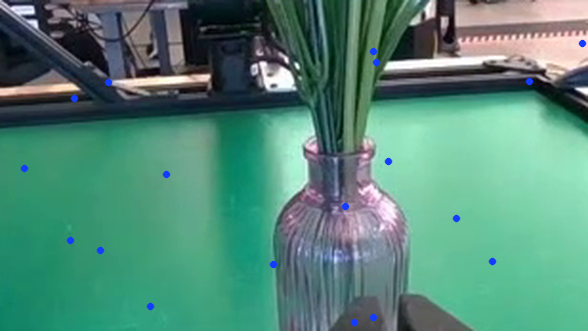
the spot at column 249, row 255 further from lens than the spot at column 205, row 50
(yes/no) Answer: No
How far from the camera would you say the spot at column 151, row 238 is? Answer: 457 mm
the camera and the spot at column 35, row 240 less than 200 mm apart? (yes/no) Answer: No
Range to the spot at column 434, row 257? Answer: 416 mm
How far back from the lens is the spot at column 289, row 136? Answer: 657 mm
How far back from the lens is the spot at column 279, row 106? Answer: 756 mm
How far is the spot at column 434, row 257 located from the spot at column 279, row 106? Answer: 381 mm
